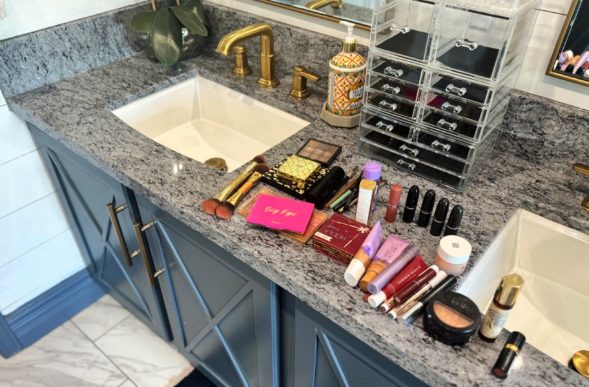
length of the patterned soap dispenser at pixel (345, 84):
22 centimeters
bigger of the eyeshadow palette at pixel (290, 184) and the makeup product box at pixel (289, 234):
the makeup product box
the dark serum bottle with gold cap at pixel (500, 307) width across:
3 centimeters
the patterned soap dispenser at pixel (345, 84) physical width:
8 centimeters
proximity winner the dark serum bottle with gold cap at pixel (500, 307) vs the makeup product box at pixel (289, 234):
the dark serum bottle with gold cap
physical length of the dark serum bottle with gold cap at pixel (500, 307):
11 centimeters
